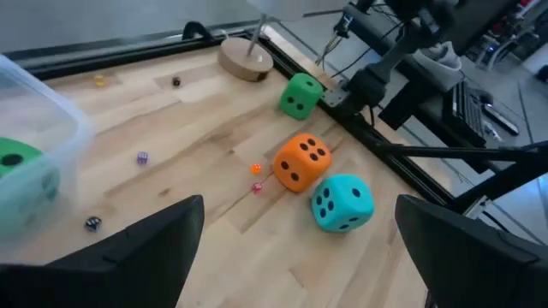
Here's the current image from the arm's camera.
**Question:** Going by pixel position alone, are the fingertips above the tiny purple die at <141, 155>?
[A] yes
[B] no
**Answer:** B

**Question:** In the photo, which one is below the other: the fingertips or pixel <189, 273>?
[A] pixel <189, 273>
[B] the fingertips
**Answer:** A

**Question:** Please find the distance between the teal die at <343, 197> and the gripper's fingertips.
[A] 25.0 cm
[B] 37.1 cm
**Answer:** B

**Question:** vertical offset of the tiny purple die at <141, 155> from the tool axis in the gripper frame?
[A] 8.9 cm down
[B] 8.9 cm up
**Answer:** A

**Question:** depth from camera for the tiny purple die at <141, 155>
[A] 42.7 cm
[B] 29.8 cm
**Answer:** A

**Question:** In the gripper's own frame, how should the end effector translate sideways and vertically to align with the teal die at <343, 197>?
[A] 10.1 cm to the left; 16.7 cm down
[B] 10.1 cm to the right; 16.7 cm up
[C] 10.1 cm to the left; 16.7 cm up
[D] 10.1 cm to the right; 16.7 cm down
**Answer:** D

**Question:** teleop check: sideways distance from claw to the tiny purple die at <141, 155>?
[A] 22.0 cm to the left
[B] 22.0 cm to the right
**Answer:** A

